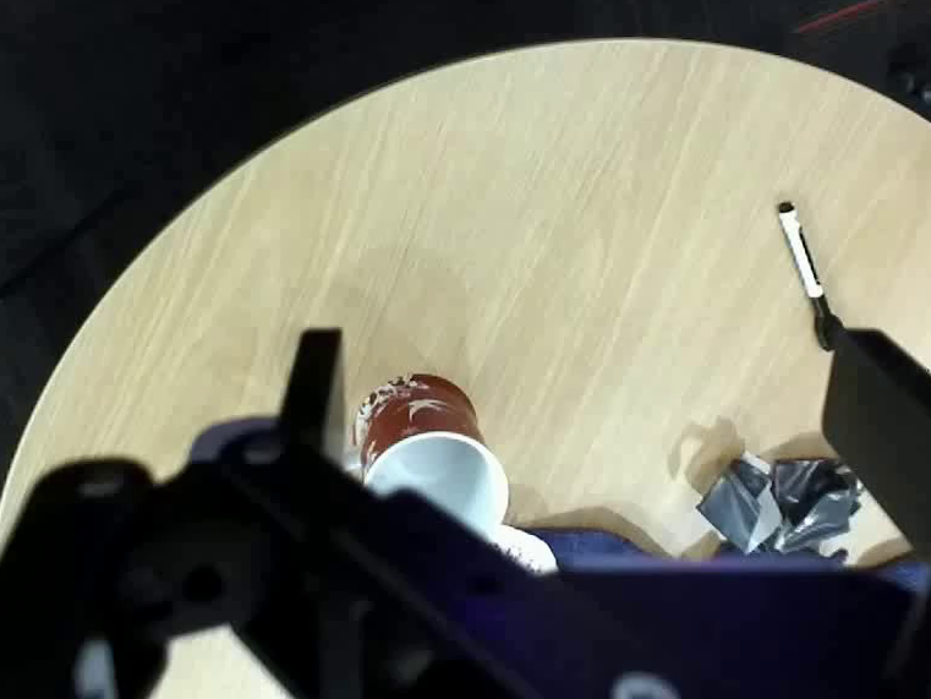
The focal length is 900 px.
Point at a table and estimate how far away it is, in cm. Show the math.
Pixel: (554, 209)
Edges: (556, 523), (561, 43)
Apparent size = √((561 − 556)² + (523 − 43)²) = 480 px
True size ≈ 35.5 cm
Depth = focal length × true size ÷ apparent size = 900 × 35.5 ÷ 480 = 66.6 cm
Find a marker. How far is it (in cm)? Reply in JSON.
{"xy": [801, 261], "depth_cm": 64.1}
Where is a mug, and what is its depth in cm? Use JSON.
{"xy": [426, 444], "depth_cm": 60.3}
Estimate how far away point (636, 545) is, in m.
0.70
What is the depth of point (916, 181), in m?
0.65
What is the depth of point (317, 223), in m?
0.60
